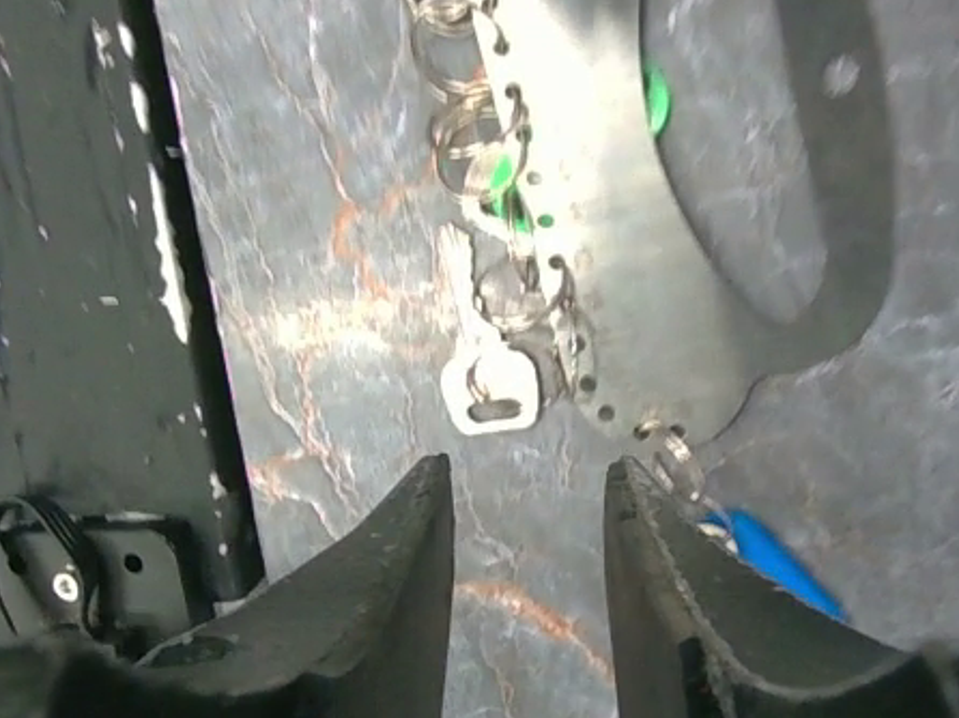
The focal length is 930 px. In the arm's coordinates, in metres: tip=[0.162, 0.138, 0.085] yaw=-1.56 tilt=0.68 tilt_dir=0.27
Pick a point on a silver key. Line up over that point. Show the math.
Silver key: pixel (487, 375)
Spot straight below the gripper: (598, 360)
Error right in the picture: about -0.029 m
Error up in the picture: about -0.005 m
Picture right, in the arm's axes = (cos(yaw), sin(yaw)) = (cos(-1.56), sin(-1.56)) = (0.011, -1.000)
Picture up, in the arm's axes = (-sin(yaw), cos(yaw)) = (1.000, 0.011)
Move = error right * picture right + error up * picture up = -0.029 * (0.011, -1.000) + (-0.005) * (1.000, 0.011) = (-0.005, 0.029) m
Target = tip + move = (0.162, 0.138) + (-0.005, 0.029) = (0.157, 0.167) m
Length of the move = sqrt((-0.005)^2 + 0.029^2) = 0.029 m
Already lined up (within 0.02 m)? 0.029 >= 0.02, so no
